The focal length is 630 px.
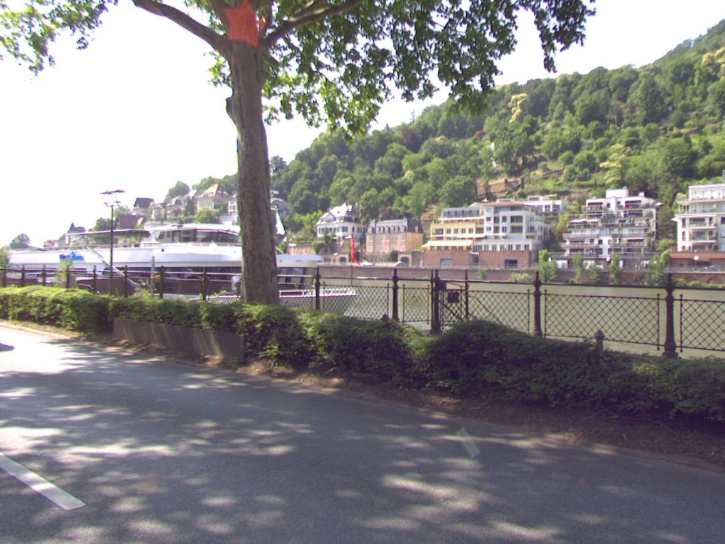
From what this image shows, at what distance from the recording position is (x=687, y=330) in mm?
9030

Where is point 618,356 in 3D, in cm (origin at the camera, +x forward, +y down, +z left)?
(972, 130, -406)

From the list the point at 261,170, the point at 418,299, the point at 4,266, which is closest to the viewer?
the point at 261,170

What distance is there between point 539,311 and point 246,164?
6.23m

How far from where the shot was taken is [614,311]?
982 centimetres

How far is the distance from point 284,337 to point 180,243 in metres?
35.1

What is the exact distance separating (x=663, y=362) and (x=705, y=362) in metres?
0.62

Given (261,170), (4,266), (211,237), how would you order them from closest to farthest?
(261,170), (4,266), (211,237)

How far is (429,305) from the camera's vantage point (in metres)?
13.7

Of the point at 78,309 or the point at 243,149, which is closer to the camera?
the point at 243,149

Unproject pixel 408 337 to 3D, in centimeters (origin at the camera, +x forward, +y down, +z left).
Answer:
(749, 76, -56)

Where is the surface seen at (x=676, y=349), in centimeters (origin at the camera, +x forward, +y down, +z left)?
(907, 112, -469)

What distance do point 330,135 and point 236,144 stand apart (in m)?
9.42

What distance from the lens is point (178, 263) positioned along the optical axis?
125 ft

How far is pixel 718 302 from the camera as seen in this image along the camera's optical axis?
344 inches

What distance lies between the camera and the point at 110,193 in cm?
2138

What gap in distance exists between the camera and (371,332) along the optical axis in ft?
25.4

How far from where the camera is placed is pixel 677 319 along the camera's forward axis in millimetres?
9096

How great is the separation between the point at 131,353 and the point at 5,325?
2.23m

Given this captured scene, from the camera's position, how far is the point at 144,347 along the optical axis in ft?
38.4

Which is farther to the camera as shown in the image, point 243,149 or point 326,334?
point 243,149

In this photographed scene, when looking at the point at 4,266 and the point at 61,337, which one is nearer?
the point at 61,337

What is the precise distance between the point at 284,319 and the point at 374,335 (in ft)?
6.09
